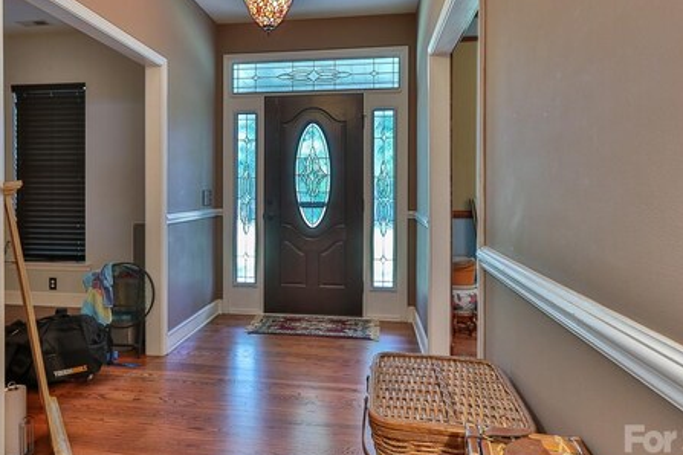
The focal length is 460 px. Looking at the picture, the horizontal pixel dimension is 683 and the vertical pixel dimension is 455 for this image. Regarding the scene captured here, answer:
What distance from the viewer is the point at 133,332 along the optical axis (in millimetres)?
3388

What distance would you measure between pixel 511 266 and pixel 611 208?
508mm

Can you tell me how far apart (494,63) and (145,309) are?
2856 millimetres

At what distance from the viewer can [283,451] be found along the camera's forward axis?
2225mm

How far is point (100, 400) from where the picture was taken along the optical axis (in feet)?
8.59

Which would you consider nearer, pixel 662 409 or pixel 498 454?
pixel 662 409

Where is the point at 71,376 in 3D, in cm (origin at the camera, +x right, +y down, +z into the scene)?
(-165, 90, 273)

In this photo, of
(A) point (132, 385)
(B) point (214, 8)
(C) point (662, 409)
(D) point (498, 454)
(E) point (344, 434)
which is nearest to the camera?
(C) point (662, 409)

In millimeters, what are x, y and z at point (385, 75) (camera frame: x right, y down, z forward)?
(405, -1452, 4335)

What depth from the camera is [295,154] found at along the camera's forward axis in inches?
174

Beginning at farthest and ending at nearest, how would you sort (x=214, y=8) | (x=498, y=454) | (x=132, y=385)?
(x=214, y=8), (x=132, y=385), (x=498, y=454)

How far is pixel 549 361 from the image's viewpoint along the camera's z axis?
46.1 inches

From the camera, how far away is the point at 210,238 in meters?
4.32

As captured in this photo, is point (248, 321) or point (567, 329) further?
point (248, 321)

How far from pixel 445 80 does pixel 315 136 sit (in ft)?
5.30

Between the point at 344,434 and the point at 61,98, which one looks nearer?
the point at 344,434

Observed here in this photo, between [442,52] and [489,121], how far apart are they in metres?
1.57

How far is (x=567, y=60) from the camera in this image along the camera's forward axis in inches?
40.2

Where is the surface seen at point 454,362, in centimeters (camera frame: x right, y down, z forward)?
(34, 42, 153)

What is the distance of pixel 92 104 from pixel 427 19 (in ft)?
10.2

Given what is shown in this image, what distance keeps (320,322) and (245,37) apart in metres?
2.84

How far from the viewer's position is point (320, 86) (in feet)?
14.3

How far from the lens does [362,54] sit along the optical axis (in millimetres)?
4306
